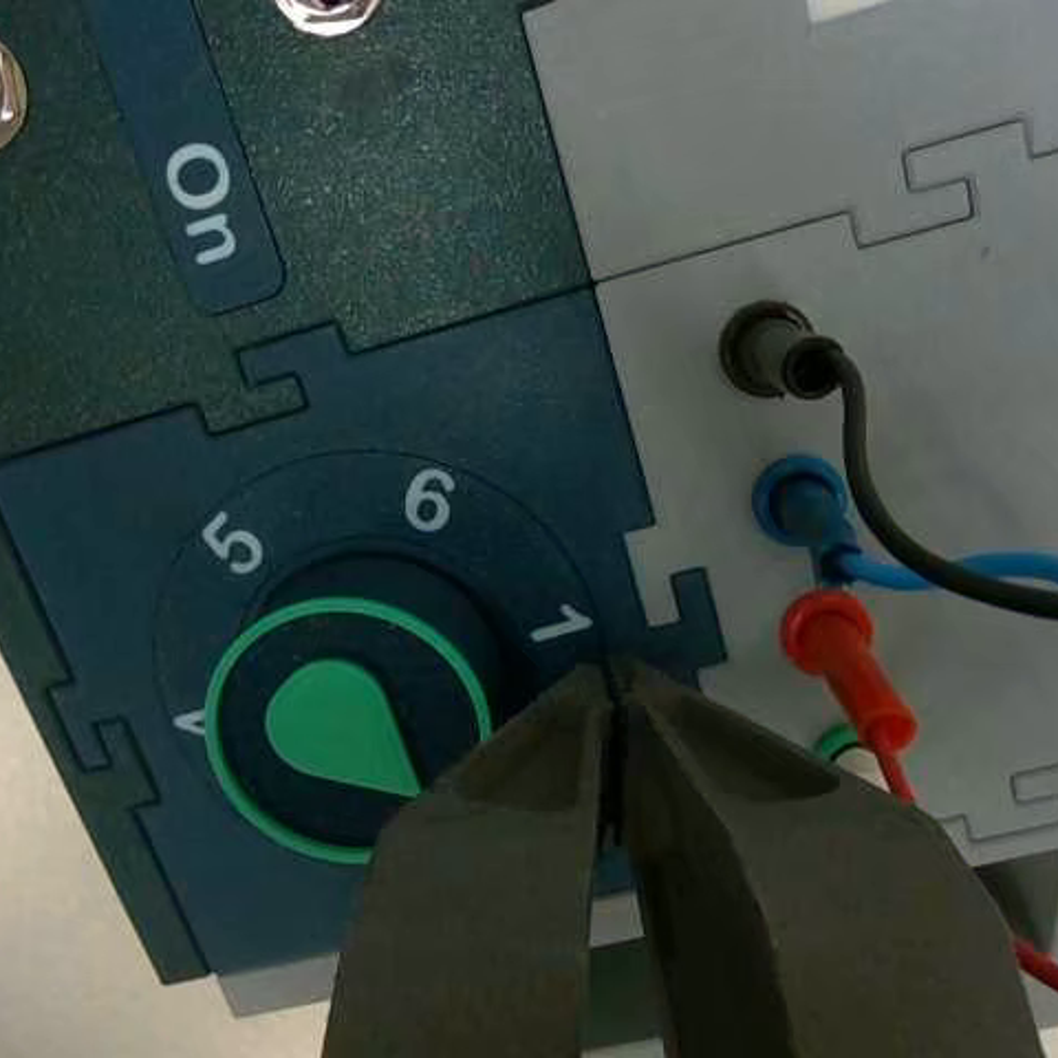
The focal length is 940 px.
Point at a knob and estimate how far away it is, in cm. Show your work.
Position in the image: (338, 730)
Edges: (236, 810), (457, 585)
Size in the image = √((457 − 236)² + (810 − 585)²) = 315 px
Physical size ≈ 4.6 cm
Distance = focal length × physical size ÷ size in the image = 940 × 4.6 ÷ 315 = 13.7 cm
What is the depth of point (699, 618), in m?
0.147
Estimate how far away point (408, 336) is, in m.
0.138
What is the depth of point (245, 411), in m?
0.142
